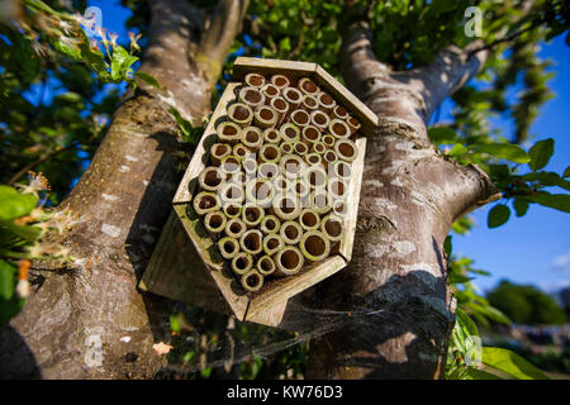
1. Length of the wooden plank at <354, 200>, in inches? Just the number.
4.8
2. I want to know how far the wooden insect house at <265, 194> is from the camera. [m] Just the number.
0.313
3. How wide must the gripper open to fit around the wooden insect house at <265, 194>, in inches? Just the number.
6.6
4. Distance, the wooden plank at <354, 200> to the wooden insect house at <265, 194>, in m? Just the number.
0.090
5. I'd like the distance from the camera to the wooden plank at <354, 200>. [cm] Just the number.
33.8
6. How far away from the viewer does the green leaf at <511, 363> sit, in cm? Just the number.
32.4
